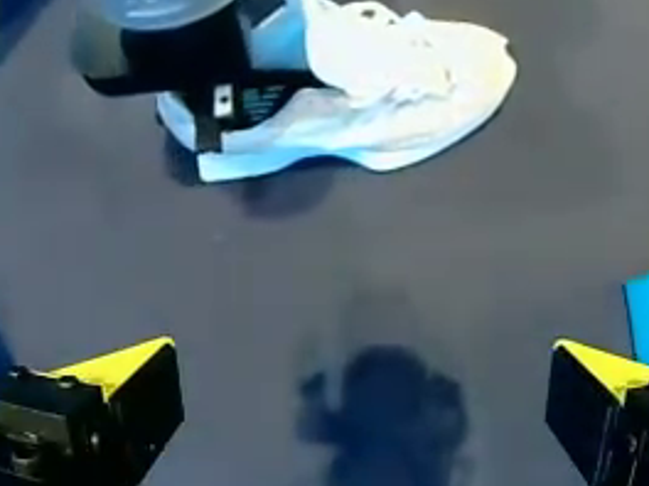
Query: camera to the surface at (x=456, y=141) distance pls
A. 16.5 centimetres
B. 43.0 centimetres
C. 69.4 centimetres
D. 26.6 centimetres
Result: B
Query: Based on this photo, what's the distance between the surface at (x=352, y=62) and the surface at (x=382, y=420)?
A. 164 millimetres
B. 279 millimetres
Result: B
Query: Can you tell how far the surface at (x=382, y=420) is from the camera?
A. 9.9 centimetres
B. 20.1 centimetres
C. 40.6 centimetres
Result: C
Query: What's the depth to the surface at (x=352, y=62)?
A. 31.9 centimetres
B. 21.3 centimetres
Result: A
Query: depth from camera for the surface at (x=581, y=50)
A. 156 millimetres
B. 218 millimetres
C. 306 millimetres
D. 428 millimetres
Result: D
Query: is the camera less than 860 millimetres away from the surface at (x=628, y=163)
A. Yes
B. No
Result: A
